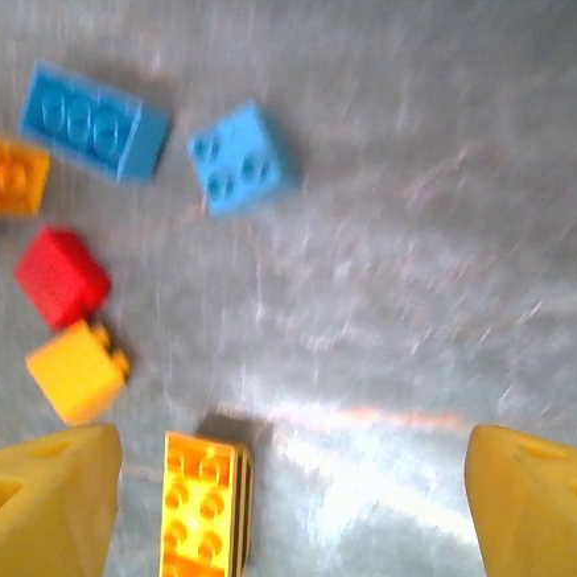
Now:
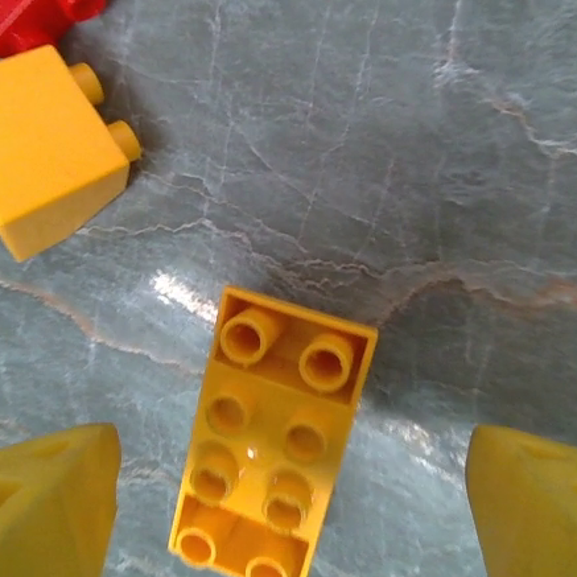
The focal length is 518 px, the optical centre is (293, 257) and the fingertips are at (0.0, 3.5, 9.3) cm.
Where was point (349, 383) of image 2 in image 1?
[226, 478]
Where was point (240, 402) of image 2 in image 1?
[175, 494]
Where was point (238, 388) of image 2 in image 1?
[175, 487]
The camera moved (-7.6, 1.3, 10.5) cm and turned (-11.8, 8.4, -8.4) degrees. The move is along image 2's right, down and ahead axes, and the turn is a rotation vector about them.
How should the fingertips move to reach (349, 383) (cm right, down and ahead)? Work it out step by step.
In image 1: (226, 478)
Lens distortion: small
Without the rotation = (226, 478) rotated by (11.8, -8.4, 8.4) degrees = (130, 349)
Disparity in x = 130 − 349 = -219 px
Pixels from centre = 130 − 293 = -163 px
Depth = (focal length × move right − pixels from centre × move ahead) ÷ disparity = (518 × (-7.6) − (-163) × 10.5) ÷ (-219) = (-3936.8 − (-1711.5)) ÷ (-219) = -2225.3 ÷ (-219) = 10.2 cm
Right of the camera = (x − centre x) × depth ÷ focal length = (349 − 293) × 10.2 ÷ 518 = 1.1 cm
Down from the camera = (y − centre y) × depth ÷ focal length = (383 − 257) × 10.2 ÷ 518 = 2.5 cm
From the fingertips = (right, down, depth) − fingertips = (1.1, 2.5, 10.2) − (0.0, 3.5, 9.3) = (1.1, -1.0, 0.9) cm
Between the fingers? maybe
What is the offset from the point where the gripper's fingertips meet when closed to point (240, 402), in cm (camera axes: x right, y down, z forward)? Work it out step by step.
In image 1: (175, 494)
Lens distortion: small
Without the rotation = (175, 494) rotated by (11.8, -8.4, 8.4) degrees = (77, 358)
Disparity in x = 77 − 240 = -163 px
Pixels from centre = 77 − 293 = -216 px
Depth = (focal length × move right − pixels from centre × move ahead) ÷ disparity = (518 × (-7.6) − (-216) × 10.5) ÷ (-163) = (-3936.8 − (-2268)) ÷ (-163) = -1668.8 ÷ (-163) = 10.2 cm
Right of the camera = (x − centre x) × depth ÷ focal length = (240 − 293) × 10.2 ÷ 518 = -1.0 cm
Down from the camera = (y − centre y) × depth ÷ focal length = (402 − 257) × 10.2 ÷ 518 = 2.9 cm
From the fingertips = (right, down, depth) − fingertips = (-1.0, 2.9, 10.2) − (0.0, 3.5, 9.3) = (-1.0, -0.6, 0.9) cm
Between the fingers? maybe
